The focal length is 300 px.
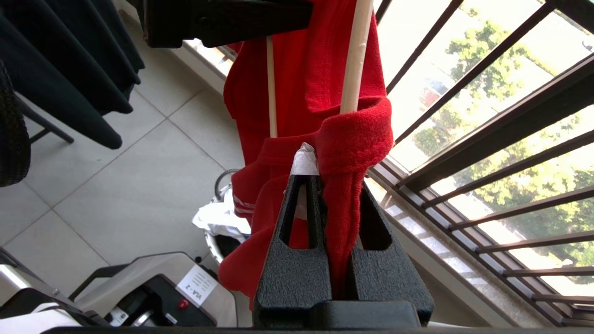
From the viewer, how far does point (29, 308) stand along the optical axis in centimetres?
41.3

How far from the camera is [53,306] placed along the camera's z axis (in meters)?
0.440

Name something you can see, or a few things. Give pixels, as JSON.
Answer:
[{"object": "floor tiles", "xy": [116, 176]}, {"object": "laundry basket", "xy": [224, 243]}]

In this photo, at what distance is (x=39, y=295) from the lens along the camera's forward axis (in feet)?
1.424

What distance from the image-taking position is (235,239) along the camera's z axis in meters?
1.028
